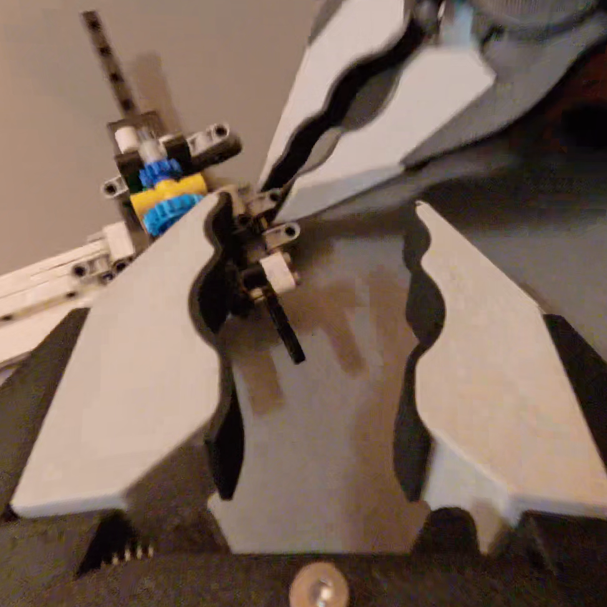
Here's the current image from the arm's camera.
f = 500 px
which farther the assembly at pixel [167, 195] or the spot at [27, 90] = The spot at [27, 90].
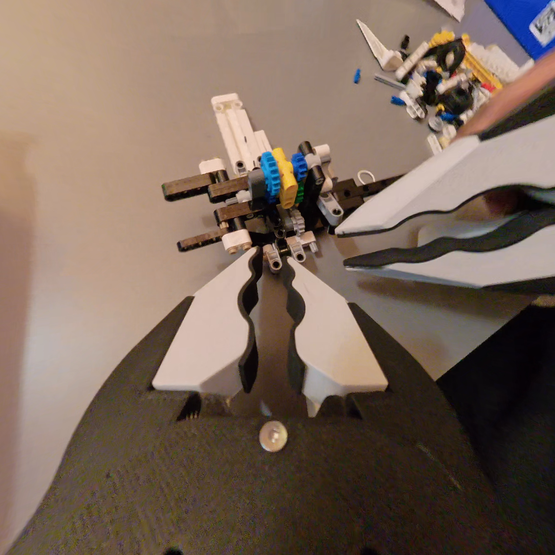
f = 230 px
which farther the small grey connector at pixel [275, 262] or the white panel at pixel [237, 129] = The white panel.
